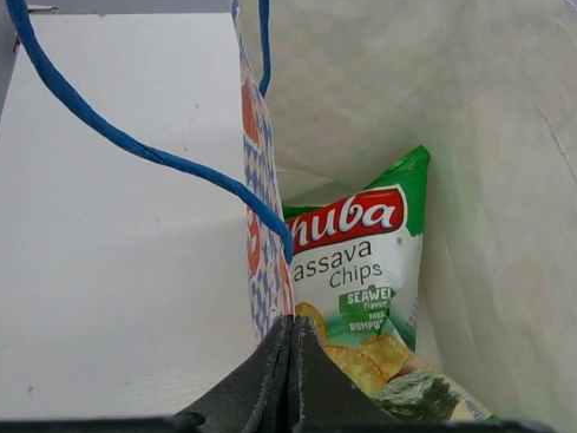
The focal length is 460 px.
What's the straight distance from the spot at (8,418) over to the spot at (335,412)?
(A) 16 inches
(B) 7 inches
(A)
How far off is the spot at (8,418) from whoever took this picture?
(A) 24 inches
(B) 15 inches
(B)
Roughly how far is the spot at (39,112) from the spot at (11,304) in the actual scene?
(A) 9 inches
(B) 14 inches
(A)
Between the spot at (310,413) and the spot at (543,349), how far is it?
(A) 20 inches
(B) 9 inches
(B)
